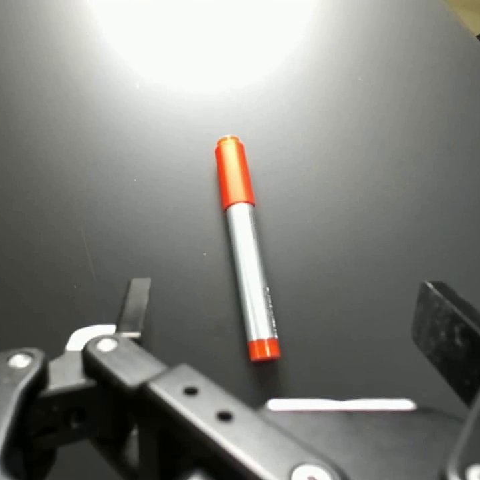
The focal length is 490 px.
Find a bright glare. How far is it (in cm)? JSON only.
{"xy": [202, 33], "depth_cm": 35.9}
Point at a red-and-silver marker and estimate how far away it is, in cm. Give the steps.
Pixel: (246, 250)
Edge pixels: (226, 136), (265, 361)
Size in pixels = √((265 − 226)² + (361 − 136)²) = 228 px
Actual size ≈ 13.9 cm
Depth = focal length × actual size / size in pixels = 490 × 13.9 / 228 = 29.9 cm
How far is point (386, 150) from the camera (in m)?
0.310
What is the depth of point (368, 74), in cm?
33.1
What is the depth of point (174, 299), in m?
0.289
